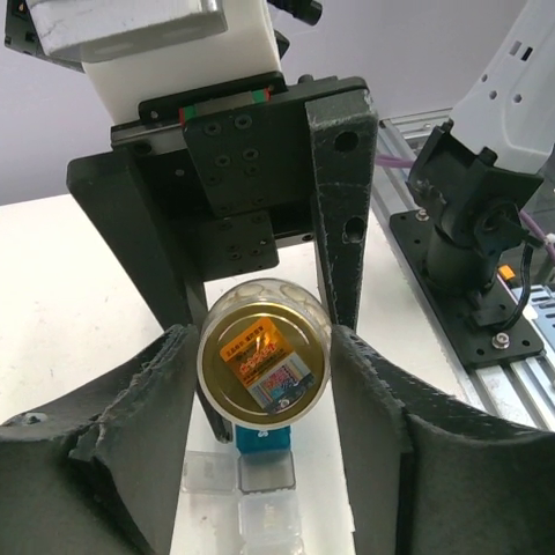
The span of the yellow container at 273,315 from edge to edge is 3.9 cm.
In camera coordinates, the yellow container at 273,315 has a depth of 13.7 cm.
